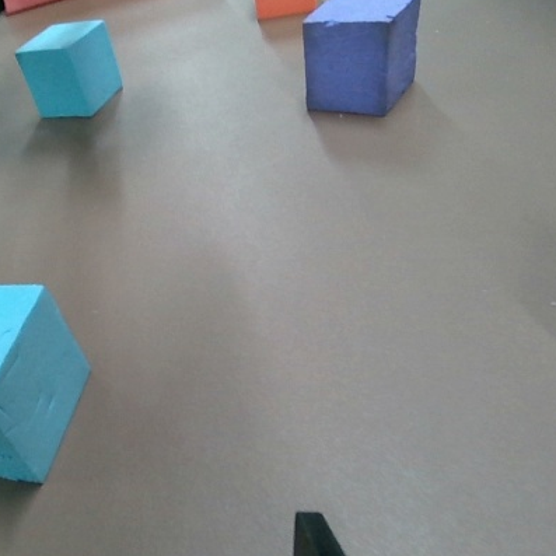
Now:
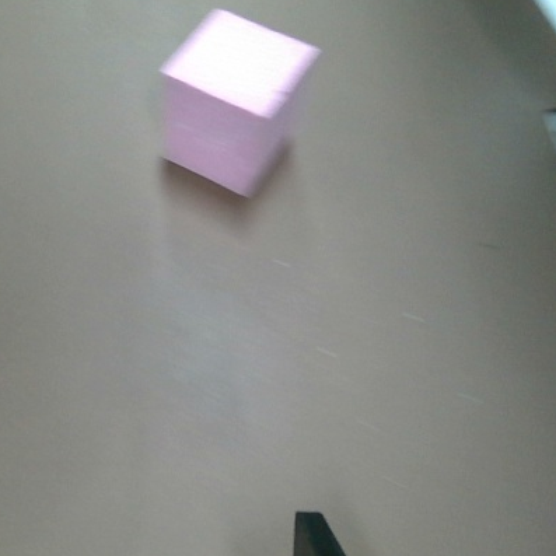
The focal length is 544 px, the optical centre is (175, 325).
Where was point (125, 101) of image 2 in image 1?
[492, 315]
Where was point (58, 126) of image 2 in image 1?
[410, 366]
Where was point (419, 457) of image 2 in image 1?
out of view
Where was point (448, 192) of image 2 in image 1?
out of view
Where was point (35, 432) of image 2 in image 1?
out of view
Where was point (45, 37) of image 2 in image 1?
[330, 251]
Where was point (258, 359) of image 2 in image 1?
out of view
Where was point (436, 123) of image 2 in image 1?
out of view
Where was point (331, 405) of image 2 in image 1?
out of view
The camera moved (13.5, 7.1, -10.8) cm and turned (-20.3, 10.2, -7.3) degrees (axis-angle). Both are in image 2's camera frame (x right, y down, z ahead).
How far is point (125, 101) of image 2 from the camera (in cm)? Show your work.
Match in image 1: (492, 315)
Lens distortion: small
With the camera's turn undone = (492, 315) rotated by (20.3, -10.2, 7.3) degrees = (397, 157)
Shift in x = 397 - 125 = 272 px
Pixels from centre = 397 - 175 = 222 px
Depth = (focal length * move right - pixels from centre * move ahead) / shift = (544 * 13.5 - 222 * (-10.8)) / 272 = (7344 - (-2397.6)) / 272 = 9741.6 / 272 = 35.8 cm
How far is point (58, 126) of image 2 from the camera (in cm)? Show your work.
Match in image 1: (410, 366)
Lens distortion: small
With the camera's turn undone = (410, 366) rotated by (20.3, -10.2, 7.3) degrees = (312, 196)
Shift in x = 312 - 58 = 254 px
Pixels from centre = 312 - 175 = 137 px
Depth = (focal length * move right - pixels from centre * move ahead) / shift = (544 * 13.5 - 137 * (-10.8)) / 254 = (7344 - (-1479.6)) / 254 = 8823.6 / 254 = 34.7 cm
